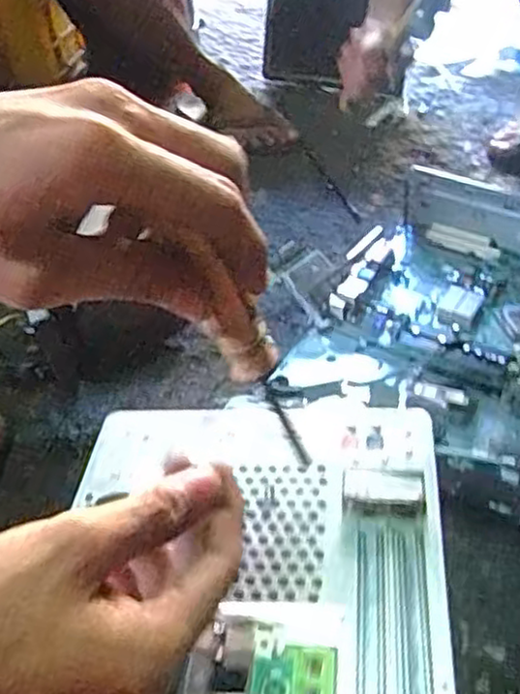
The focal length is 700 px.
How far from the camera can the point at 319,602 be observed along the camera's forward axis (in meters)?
0.34

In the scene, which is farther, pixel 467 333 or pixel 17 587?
pixel 467 333

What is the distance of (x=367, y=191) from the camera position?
1084 millimetres

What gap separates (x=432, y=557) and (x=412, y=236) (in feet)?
2.25

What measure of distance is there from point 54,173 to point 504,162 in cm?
104.6

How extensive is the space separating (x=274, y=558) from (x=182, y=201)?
20.1 centimetres

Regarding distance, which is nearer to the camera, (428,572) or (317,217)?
(428,572)

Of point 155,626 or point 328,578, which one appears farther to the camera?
point 328,578

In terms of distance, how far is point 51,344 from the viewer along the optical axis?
86.1cm

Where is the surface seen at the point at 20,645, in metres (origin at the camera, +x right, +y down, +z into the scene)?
(-0.075, 0.092, 0.246)

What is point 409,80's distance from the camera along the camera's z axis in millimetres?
1336

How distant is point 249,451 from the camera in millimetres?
412

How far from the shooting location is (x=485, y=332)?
823 millimetres

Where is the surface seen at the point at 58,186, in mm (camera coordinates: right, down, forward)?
(-64, -52, 224)

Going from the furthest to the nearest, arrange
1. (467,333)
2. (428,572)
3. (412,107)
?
(412,107) > (467,333) > (428,572)

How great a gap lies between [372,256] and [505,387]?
25.1 cm

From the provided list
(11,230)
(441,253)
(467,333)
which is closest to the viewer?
(11,230)

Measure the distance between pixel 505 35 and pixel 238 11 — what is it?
0.75 metres

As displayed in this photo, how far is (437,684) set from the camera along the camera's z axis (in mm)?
317

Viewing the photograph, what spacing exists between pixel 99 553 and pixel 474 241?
0.78 m

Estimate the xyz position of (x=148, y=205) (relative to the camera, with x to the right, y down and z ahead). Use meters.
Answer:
(-0.038, -0.049, 0.237)

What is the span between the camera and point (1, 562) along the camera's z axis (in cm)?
25.7

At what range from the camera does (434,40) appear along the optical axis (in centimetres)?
139.7
